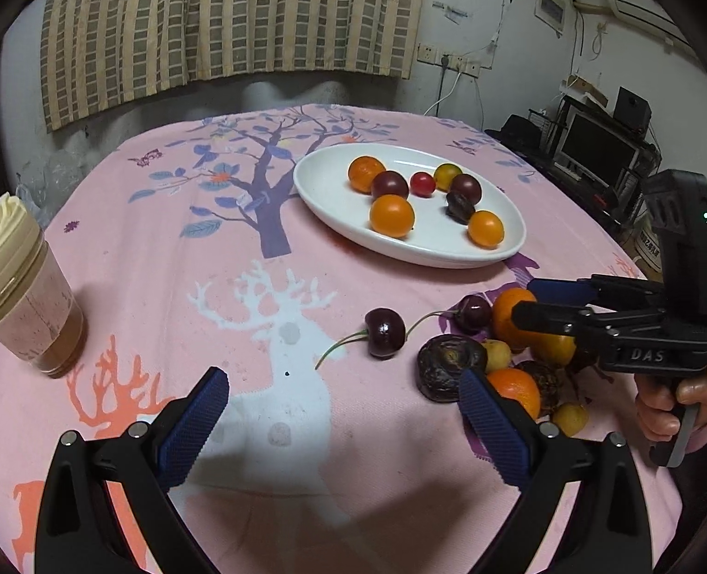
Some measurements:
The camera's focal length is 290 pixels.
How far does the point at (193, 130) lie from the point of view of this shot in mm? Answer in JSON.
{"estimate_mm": 433}
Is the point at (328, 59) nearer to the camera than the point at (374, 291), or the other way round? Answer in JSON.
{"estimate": "point at (374, 291)"}
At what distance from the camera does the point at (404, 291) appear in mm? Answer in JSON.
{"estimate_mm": 213}
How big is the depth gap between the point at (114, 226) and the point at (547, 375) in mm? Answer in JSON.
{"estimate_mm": 76}
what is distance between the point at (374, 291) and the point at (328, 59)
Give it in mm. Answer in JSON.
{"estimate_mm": 1002}
